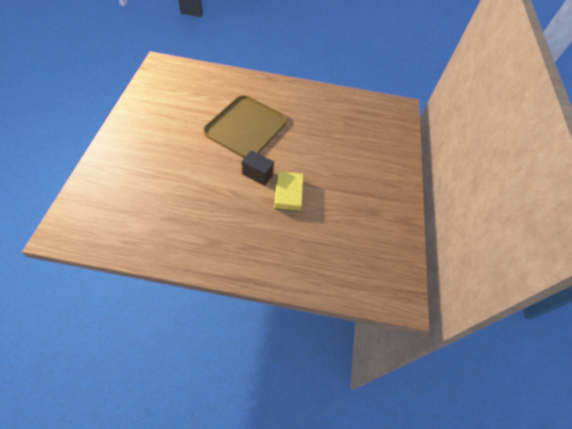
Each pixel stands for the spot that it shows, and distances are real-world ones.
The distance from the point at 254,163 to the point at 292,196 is 0.137m.
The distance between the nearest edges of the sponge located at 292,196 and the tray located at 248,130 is 0.100m.
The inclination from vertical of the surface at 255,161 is 89°.
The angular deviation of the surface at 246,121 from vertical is 90°.
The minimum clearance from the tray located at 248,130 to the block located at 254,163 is 0.019m.
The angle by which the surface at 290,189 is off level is 0°.
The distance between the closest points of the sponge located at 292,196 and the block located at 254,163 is 0.016m.
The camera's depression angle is 58°.
